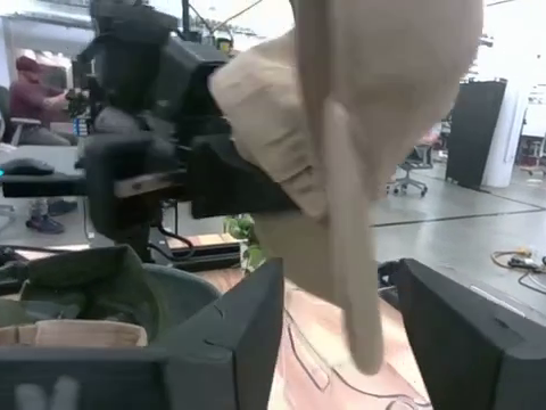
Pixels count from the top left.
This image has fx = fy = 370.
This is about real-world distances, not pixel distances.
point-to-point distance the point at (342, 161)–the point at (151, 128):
19 cm.
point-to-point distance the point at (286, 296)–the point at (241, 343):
55 cm.
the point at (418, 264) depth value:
10 cm.
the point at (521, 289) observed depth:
249 cm.
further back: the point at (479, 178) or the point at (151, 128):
The point at (479, 178).
